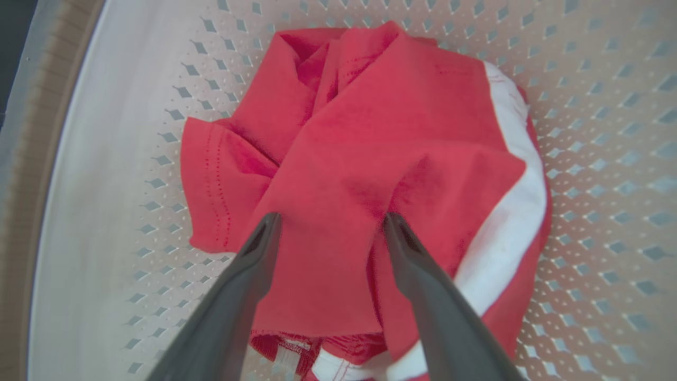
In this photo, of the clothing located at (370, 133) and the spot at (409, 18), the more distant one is the spot at (409, 18).
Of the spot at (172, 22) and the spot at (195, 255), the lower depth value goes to the spot at (172, 22).
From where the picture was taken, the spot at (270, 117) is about 13.8 cm away.
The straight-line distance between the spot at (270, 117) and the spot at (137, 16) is 6.9 cm.
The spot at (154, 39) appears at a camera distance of 11.2 cm.
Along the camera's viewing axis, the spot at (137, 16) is 10.3 cm out.
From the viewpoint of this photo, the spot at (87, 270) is 11.1 cm away.
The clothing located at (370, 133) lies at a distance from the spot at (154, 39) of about 10.7 cm.
